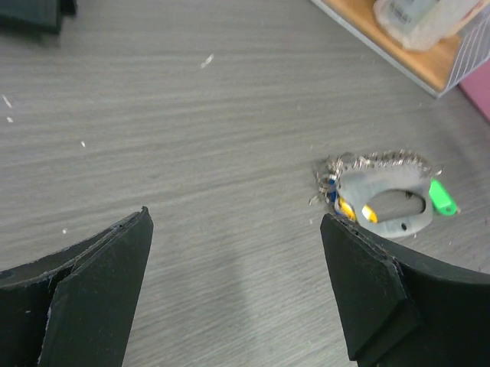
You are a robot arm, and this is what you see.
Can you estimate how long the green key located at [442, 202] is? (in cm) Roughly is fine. approximately 4 cm
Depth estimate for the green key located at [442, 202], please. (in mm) approximately 342 mm
